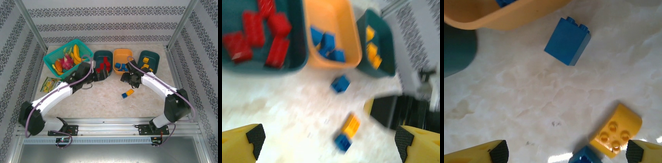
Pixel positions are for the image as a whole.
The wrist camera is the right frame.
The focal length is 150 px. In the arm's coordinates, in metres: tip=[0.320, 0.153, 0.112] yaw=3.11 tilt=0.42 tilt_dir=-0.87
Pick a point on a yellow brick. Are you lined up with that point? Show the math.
Yellow brick: at (616, 129)
Spot straight below the gripper: (590, 107)
Offset right in the image ≈ 0.032 m
Offset up in the image ≈ -0.018 m
Image right, in the arm's axes = (cos(yaw), sin(yaw)) = (cos(3.11), sin(3.11)) = (-1.000, 0.032)
Image up, in the arm's axes = (-sin(yaw), cos(yaw)) = (-0.032, -1.000)
Move = offset right × image right + offset up × image up = 0.032 × (-1.000, 0.032) + (-0.018) × (-0.032, -1.000) = (-0.031, 0.019) m
New position = tip + move = (0.320, 0.153) + (-0.031, 0.019) = (0.289, 0.172) m
Length of the move = √((-0.031)² + 0.019²) = 0.036 m
Lined up (within 0.02 m)? 0.036 ≥ 0.02, so no
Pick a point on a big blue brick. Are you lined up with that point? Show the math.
Big blue brick: at (567, 40)
Spot straight below the gripper: (590, 107)
Offset right in the image ≈ -0.020 m
Offset up in the image ≈ 0.077 m
Image right, in the arm's axes = (cos(yaw), sin(yaw)) = (cos(3.11), sin(3.11)) = (-1.000, 0.032)
Image up, in the arm's axes = (-sin(yaw), cos(yaw)) = (-0.032, -1.000)
Move = offset right × image right + offset up × image up = -0.020 × (-1.000, 0.032) + 0.077 × (-0.032, -1.000) = (0.018, -0.078) m
New position = tip + move = (0.320, 0.153) + (0.018, -0.078) = (0.338, 0.075) m
Length of the move = √(0.018² + (-0.078)²) = 0.080 m
Lined up (within 0.02 m)? 0.080 ≥ 0.02, so no
